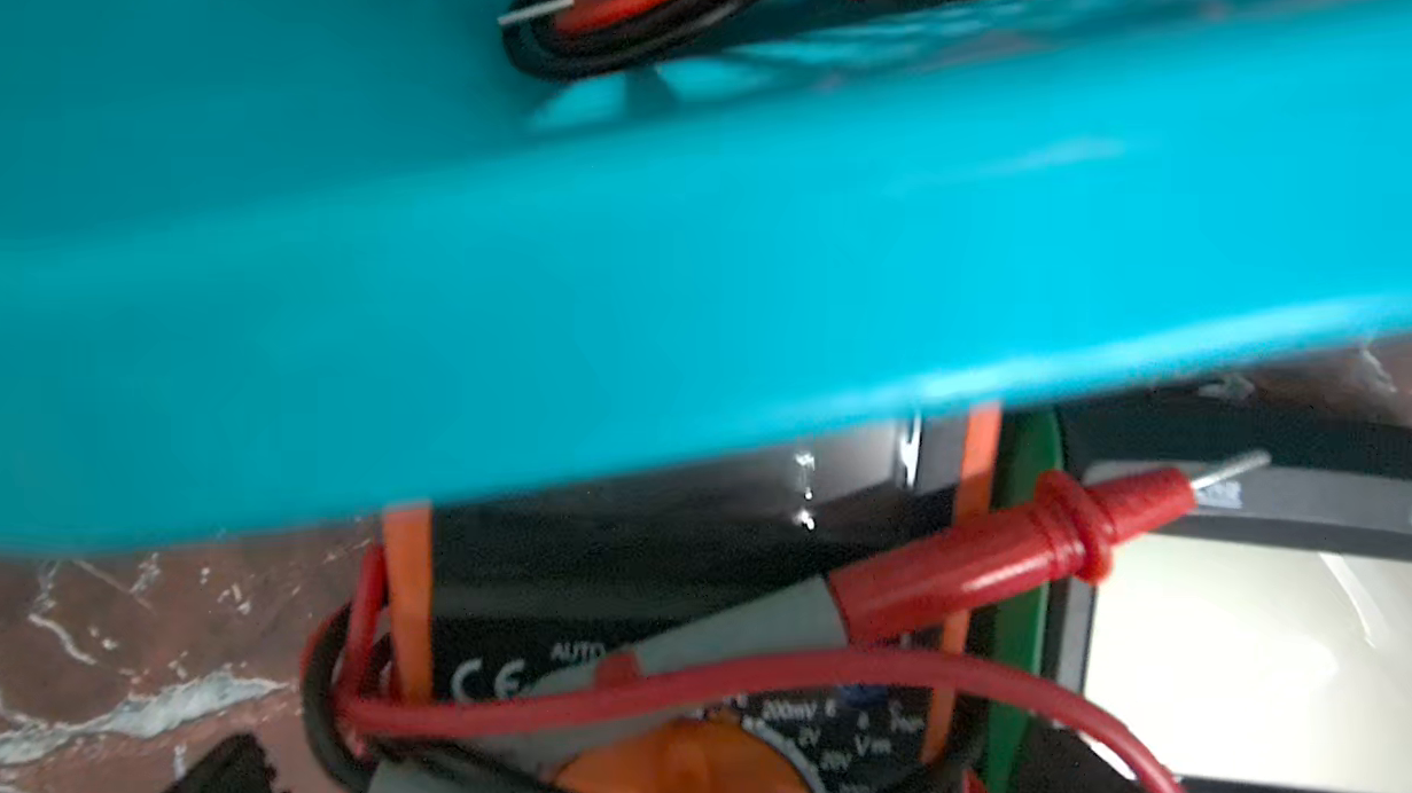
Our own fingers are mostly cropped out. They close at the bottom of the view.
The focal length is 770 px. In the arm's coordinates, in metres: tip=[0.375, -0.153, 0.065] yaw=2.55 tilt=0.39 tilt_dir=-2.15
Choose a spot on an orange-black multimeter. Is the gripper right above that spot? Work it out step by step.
Orange-black multimeter: at (691, 768)
Where the gripper would land: (646, 762)
Error right in the picture ≈ 0.006 m
Error up in the picture ≈ -0.003 m
Picture right, in the arm's axes = (cos(yaw), sin(yaw)) = (cos(2.55), sin(2.55)) = (-0.830, 0.558)
Picture up, in the arm's axes = (-sin(yaw), cos(yaw)) = (-0.558, -0.830)
Move = error right × picture right + error up × picture up = 0.006 × (-0.830, 0.558) + (-0.003) × (-0.558, -0.830) = (-0.003, 0.006) m
New position = tip + move = (0.375, -0.153) + (-0.003, 0.006) = (0.372, -0.147) m
Length of the move = √((-0.003)² + 0.006²) = 0.007 m
Lined up (within 0.02 m)? 0.007 < 0.02, so yes
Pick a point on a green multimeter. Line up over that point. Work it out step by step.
Green multimeter: at (1310, 678)
Where the gripper would land: (646, 762)
Error right in the picture ≈ 0.101 m
Error up in the picture ≈ -0.001 m
Picture right, in the arm's axes = (cos(yaw), sin(yaw)) = (cos(2.55), sin(2.55)) = (-0.830, 0.558)
Picture up, in the arm's axes = (-sin(yaw), cos(yaw)) = (-0.558, -0.830)
Move = error right × picture right + error up × picture up = 0.101 × (-0.830, 0.558) + (-0.001) × (-0.558, -0.830) = (-0.083, 0.057) m
New position = tip + move = (0.375, -0.153) + (-0.083, 0.057) = (0.292, -0.096) m
Length of the move = √((-0.083)² + 0.057²) = 0.101 m
Lined up before moving (within 0.02 m)? 0.101 ≥ 0.02, so no
